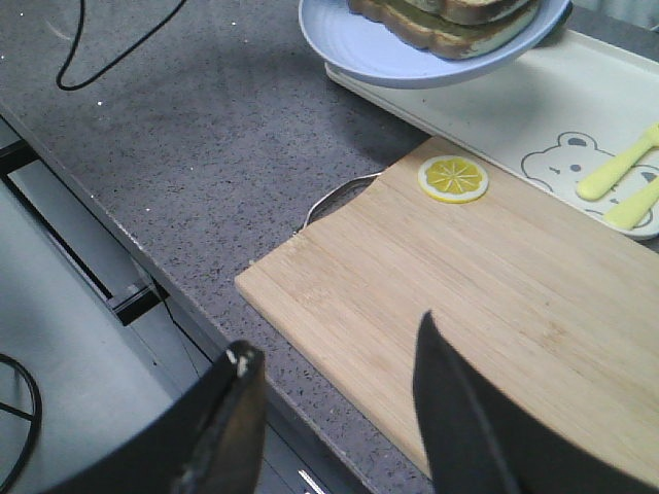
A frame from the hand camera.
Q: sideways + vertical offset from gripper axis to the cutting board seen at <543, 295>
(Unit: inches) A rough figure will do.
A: To center the cutting board seen at <543, 295> on the tool axis, the gripper moves 6 in right and 4 in down.
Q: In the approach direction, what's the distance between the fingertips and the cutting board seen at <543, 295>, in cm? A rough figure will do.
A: Approximately 22 cm.
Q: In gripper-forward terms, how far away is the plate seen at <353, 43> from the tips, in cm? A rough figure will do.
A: That'd be 37 cm.
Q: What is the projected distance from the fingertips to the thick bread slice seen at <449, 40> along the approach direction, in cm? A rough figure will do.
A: Roughly 32 cm ahead of the tips.
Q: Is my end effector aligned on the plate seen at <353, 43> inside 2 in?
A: no
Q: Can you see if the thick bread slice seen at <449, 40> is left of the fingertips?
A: no
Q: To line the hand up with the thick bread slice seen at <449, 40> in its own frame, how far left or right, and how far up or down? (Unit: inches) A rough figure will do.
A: The gripper should go 3 in right and 3 in up.
